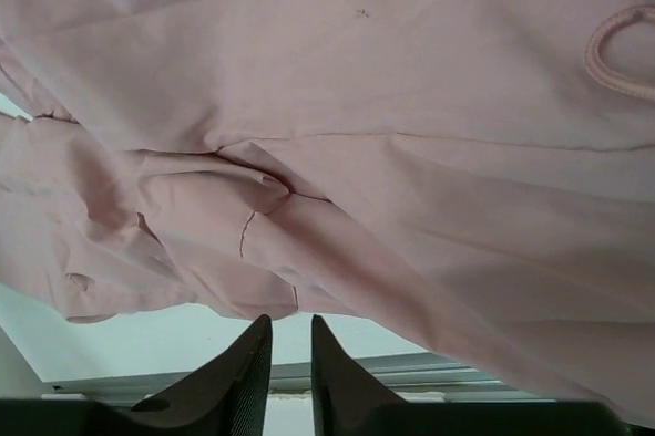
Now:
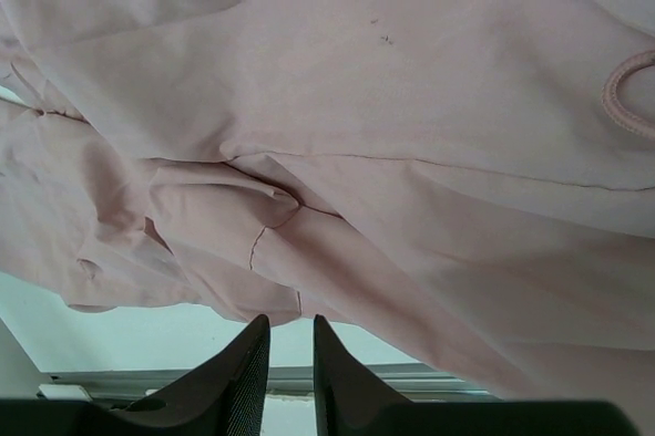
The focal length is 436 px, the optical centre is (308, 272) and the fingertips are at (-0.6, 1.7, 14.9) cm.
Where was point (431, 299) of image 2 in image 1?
[425, 280]
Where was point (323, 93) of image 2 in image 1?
[303, 74]
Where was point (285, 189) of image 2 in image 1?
[274, 176]
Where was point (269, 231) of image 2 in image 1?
[259, 215]
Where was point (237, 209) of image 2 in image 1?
[226, 195]
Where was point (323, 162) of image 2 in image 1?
[306, 143]
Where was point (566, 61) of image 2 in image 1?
[547, 22]
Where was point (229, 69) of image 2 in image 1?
[210, 56]
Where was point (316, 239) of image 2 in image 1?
[307, 224]
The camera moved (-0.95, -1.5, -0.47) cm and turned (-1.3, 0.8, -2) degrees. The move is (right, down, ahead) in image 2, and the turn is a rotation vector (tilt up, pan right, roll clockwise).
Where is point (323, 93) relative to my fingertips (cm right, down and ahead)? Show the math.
In image 1: (303, 74)
Lens distortion: small
With the camera's turn undone = (303, 74) rotated by (1.3, -0.8, 2) degrees = (304, 62)
Disparity in y = 62 - 93 = -31 px
Pixels from centre = 62 - 272 = -210 px
Depth = (focal length * move down - pixels from centre * move ahead) / disparity = (436 * (-1.5) - (-210) * (-0.47)) / (-31) = (-654 - 98.7) / (-31) = -752.7 / (-31) = 24.3 cm
Right of the camera = (x - centre x) * depth / focal length = (323 - 308) * 24.3 / 436 = 0.8 cm
Down from the camera = (y - centre y) * depth / focal length = (93 - 272) * 24.3 / 436 = -10.0 cm
From the fingertips = (right, down, depth) - fingertips = (0.8, -10.0, 24.3) - (-0.6, 1.7, 14.9) = (1.4, -11.7, 9.4) cm
Between the fingers? no
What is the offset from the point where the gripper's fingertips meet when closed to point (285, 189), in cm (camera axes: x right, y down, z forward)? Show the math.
In image 1: (274, 176)
Lens distortion: small
With the camera's turn undone = (274, 176) rotated by (1.3, -0.8, 2) degrees = (271, 164)
Disparity in y = 164 - 189 = -25 px
Pixels from centre = 164 - 272 = -108 px
Depth = (focal length * move down - pixels from centre * move ahead) / disparity = (436 * (-1.5) - (-108) * (-0.47)) / (-25) = (-654 - 50.76) / (-25) = -704.76 / (-25) = 28.2 cm
Right of the camera = (x - centre x) * depth / focal length = (285 - 308) * 28.2 / 436 = -1.5 cm
Down from the camera = (y - centre y) * depth / focal length = (189 - 272) * 28.2 / 436 = -5.4 cm
From the fingertips = (right, down, depth) - fingertips = (-1.5, -5.4, 28.2) - (-0.6, 1.7, 14.9) = (-0.9, -7.1, 13.3) cm
Between the fingers? no
